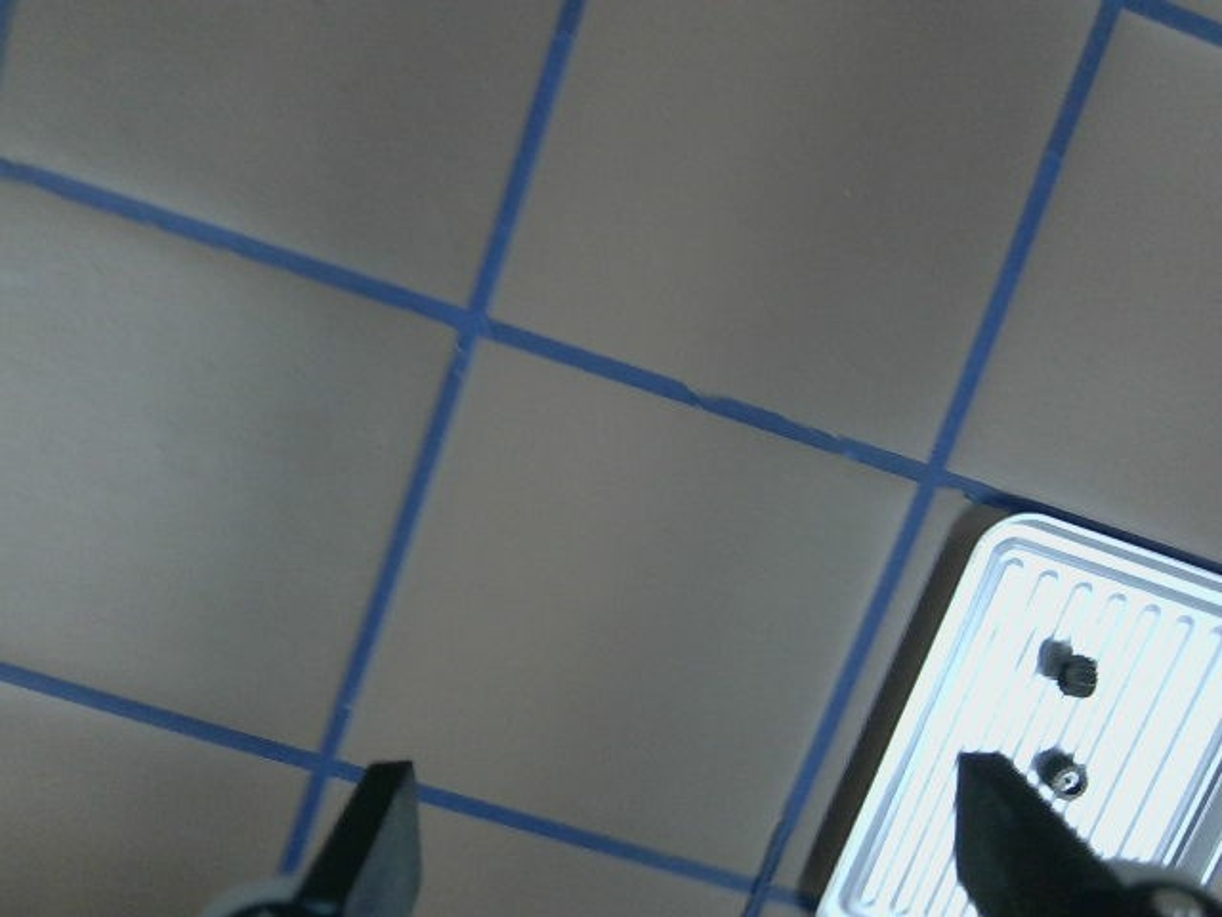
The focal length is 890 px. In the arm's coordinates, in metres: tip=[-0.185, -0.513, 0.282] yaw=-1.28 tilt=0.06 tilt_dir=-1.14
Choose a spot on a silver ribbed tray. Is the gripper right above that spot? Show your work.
Silver ribbed tray: at (1135, 610)
Spot straight below the gripper: (606, 517)
Gap right in the picture ≈ 0.273 m
Gap up in the picture ≈ -0.059 m
Picture right, in the arm's axes = (cos(yaw), sin(yaw)) = (cos(-1.28), sin(-1.28)) = (0.287, -0.958)
Picture up, in the arm's axes = (-sin(yaw), cos(yaw)) = (0.958, 0.287)
Move = gap right · picture right + gap up · picture up = 0.273 · (0.287, -0.958) + (-0.059) · (0.958, 0.287) = (0.022, -0.278) m
Goal = tip + move = (-0.185, -0.513) + (0.022, -0.278) = (-0.163, -0.791) m
Distance to move = √(0.022² + (-0.278)²) = 0.279 m
Lined up (within 0.02 m)? 0.279 ≥ 0.02, so no
